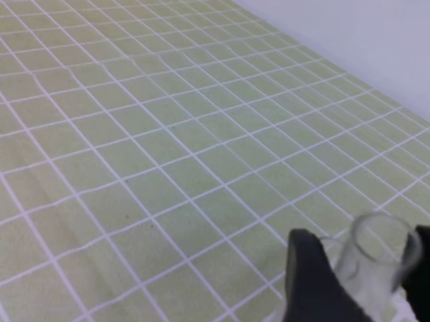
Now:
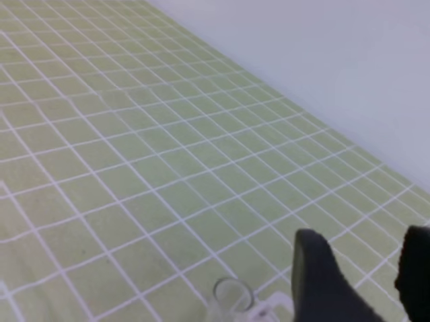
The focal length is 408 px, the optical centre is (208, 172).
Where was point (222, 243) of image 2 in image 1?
[268, 208]
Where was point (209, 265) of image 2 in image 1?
[256, 230]
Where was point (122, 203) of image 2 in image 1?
[162, 168]
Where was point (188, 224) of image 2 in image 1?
[231, 189]
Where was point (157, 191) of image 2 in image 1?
[197, 155]
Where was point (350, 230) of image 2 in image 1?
[402, 193]
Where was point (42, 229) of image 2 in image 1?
[82, 194]
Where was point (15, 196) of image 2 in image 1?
[54, 161]
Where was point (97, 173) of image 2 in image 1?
[135, 138]
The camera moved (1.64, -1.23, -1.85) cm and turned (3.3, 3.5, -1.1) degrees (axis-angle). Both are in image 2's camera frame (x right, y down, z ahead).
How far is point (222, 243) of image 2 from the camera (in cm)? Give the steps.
In image 1: (268, 208)
Lens distortion: small
With the camera's turn undone = (268, 208) rotated by (-3.3, -3.5, 1.1) degrees = (242, 232)
Parallax in x = 242 - 222 = 20 px
Pixels from centre = 242 - 208 = 34 px
Depth = (focal length · move right - pixels from centre · move ahead) / parallax = (408 · 1.64 - 34 · (-1.85)) / 20 = (669.12 - (-62.9)) / 20 = 732.02 / 20 = 36.6 cm
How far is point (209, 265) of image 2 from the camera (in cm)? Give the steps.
In image 1: (256, 230)
Lens distortion: small
With the camera's turn undone = (256, 230) rotated by (-3.3, -3.5, 1.1) degrees = (230, 255)
Parallax in x = 230 - 209 = 21 px
Pixels from centre = 230 - 208 = 22 px
Depth = (focal length · move right - pixels from centre · move ahead) / parallax = (408 · 1.64 - 22 · (-1.85)) / 21 = (669.12 - (-40.7)) / 21 = 709.82 / 21 = 33.8 cm
